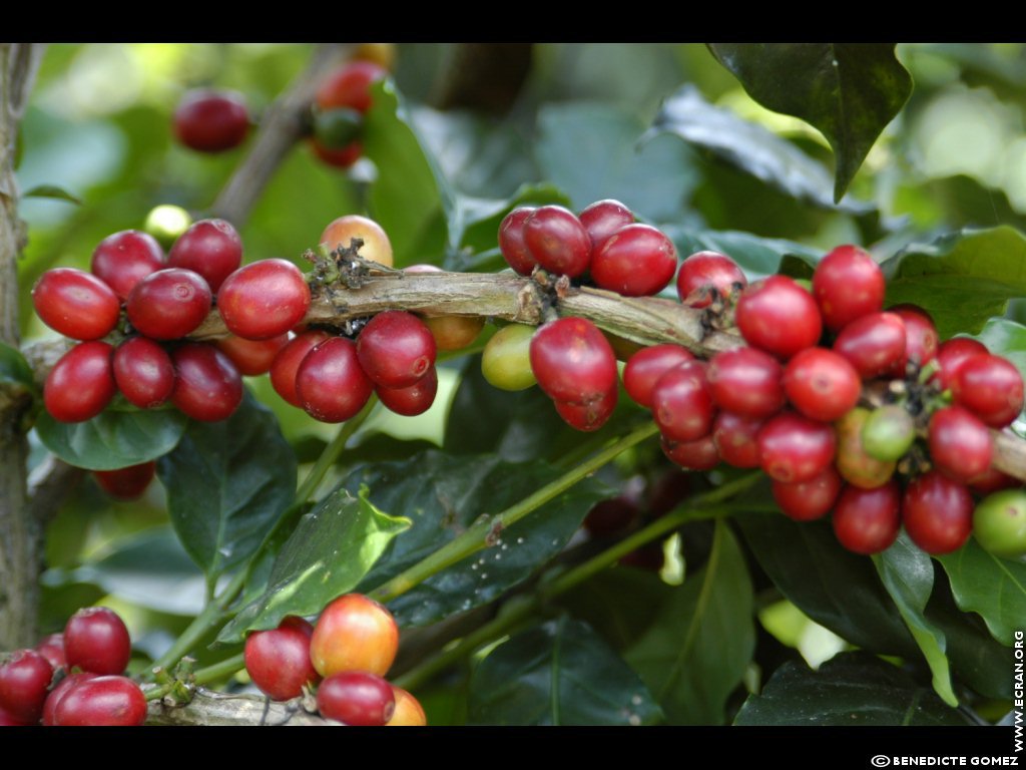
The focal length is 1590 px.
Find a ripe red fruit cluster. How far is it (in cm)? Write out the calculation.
Location: (340, 664)
Opposite edges: (247, 639), (422, 709)
Apparent span = √((422 - 247)² + (709 - 639)²) = 188 px
Real span ≈ 2.9 cm
Distance from the camera = focal length · real span / apparent span = 1590 · 2.9 / 188 = 24.5 cm
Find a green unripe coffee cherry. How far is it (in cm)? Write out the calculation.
Location: (509, 358)
Opposite edges: (504, 389), (514, 324)
Apparent span = √((514 - 504)² + (389 - 324)²) = 66 px
Real span ≈ 1.1 cm
Distance from the camera = focal length · real span / apparent span = 1590 · 1.1 / 66 = 26.5 cm
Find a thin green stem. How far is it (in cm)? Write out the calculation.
Location: (504, 520)
Opposite edges: (377, 599), (655, 426)
Apparent span = √((655 - 377)² + (599 - 426)²) = 327 px
Real span ≈ 5.6 cm
Distance from the camera = focal length · real span / apparent span = 1590 · 5.6 / 327 = 27.2 cm
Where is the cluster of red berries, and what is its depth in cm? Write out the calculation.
Location: (165, 323)
Opposite edges: (46, 378), (307, 288)
Apparent span = √((307 - 46)² + (378 - 288)²) = 276 px
Real span ≈ 4.8 cm
Distance from the camera = focal length · real span / apparent span = 1590 · 4.8 / 276 = 27.7 cm
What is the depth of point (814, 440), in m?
0.229
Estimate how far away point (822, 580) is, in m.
0.295
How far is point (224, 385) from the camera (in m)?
0.281
